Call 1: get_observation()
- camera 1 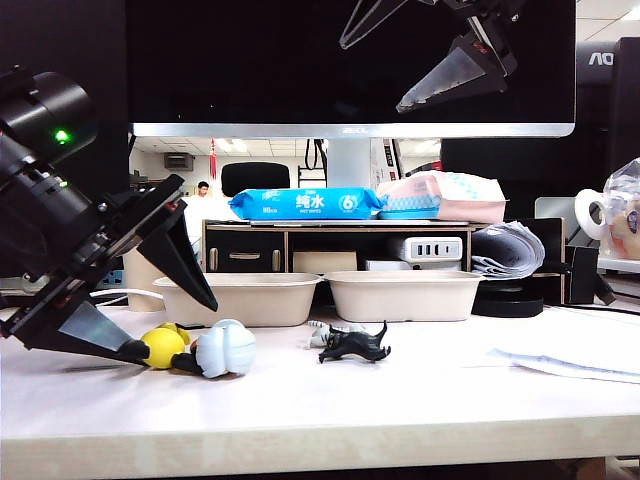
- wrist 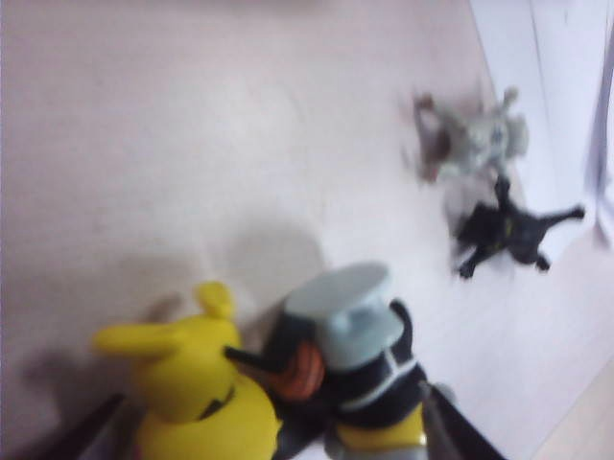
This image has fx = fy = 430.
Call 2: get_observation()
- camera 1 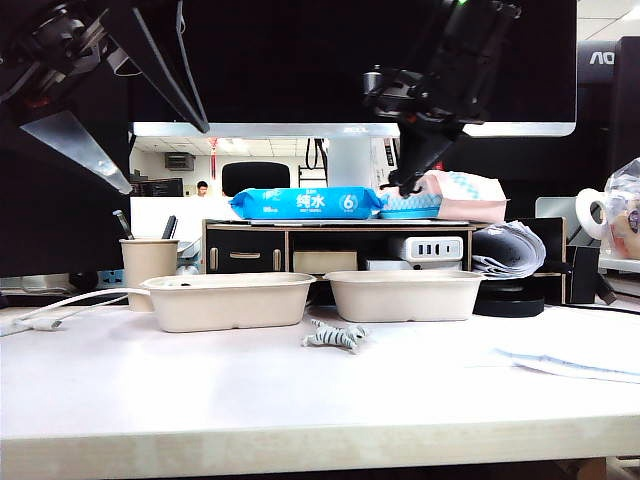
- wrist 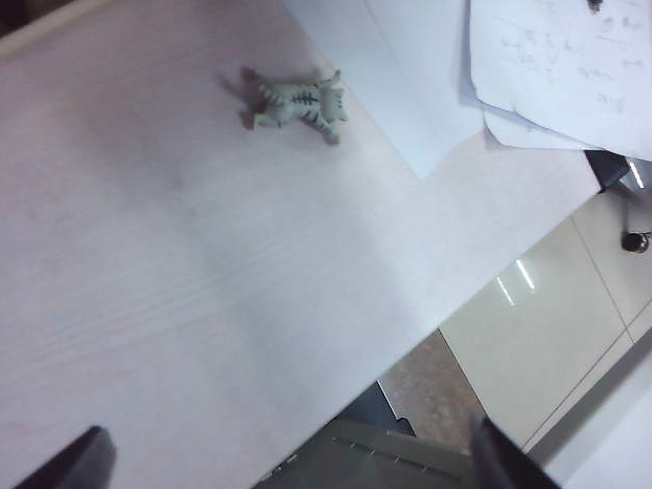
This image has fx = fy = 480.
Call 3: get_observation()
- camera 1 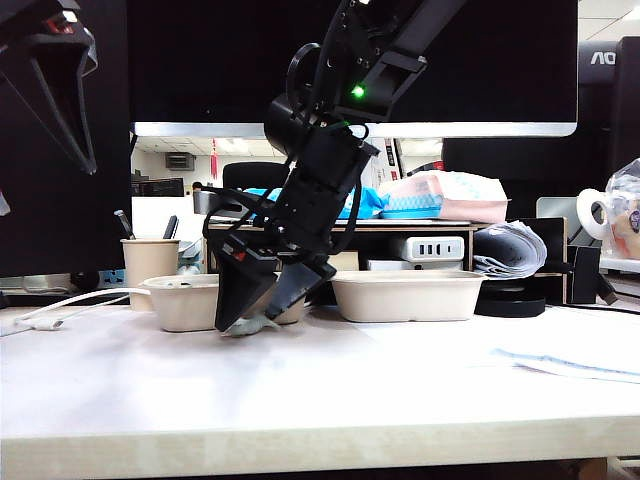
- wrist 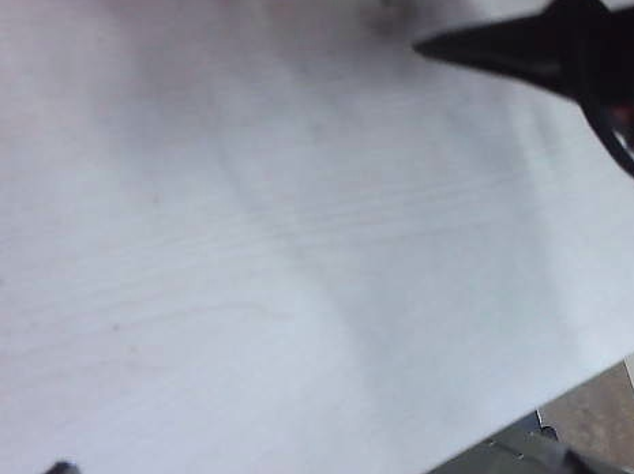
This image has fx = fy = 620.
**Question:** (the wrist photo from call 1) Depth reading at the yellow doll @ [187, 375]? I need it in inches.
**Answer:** 3.3

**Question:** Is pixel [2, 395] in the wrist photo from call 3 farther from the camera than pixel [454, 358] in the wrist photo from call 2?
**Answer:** nope

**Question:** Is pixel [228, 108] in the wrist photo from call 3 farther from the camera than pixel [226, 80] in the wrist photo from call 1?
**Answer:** yep

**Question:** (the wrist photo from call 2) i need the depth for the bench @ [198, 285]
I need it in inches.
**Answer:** 9.6

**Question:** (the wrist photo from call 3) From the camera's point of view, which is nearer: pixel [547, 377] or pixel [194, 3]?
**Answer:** pixel [194, 3]

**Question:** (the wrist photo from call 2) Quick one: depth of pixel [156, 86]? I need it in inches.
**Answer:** 9.7

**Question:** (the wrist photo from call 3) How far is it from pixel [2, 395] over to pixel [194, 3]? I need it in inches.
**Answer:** 5.8

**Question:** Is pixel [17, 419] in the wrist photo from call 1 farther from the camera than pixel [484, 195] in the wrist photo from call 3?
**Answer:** nope

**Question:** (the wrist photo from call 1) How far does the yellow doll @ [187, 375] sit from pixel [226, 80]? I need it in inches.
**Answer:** 3.0

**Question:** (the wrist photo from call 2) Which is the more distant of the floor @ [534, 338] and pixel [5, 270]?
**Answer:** floor @ [534, 338]

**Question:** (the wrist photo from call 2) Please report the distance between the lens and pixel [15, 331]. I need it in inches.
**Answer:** 8.2

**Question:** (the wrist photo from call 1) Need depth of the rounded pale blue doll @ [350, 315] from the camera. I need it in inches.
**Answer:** 4.6

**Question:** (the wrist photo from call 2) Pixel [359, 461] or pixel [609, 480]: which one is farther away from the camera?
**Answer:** pixel [359, 461]

